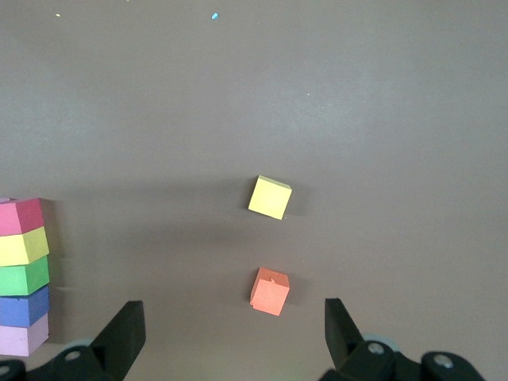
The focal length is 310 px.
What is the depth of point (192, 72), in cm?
56.9
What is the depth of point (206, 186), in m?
0.604
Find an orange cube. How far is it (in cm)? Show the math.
Pixel: (271, 289)
Edges: (263, 311), (276, 272)
Apparent size = √((276 - 263)² + (311 - 272)²) = 41 px
Physical size ≈ 7.6 cm
Distance = focal length × physical size / apparent size = 310 × 7.6 / 41 = 57.5 cm
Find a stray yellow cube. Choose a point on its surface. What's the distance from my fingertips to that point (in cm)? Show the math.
Where the fingertips would meet: pixel (235, 303), depth ≈ 16.4 cm
Stray yellow cube: pixel (271, 196), depth ≈ 54.4 cm
Forward = object depth - fingertip depth = 54.4 - 16.4 = 38.0 cm
Right of the fingertips ≈ 3.7 cm
Down from the fingertips ≈ -5.1 cm
Distance = √(forward² + right² + down²) = √(38.0² + 3.7² + (-5.1)²) = 38.5 cm
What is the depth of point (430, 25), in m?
0.544
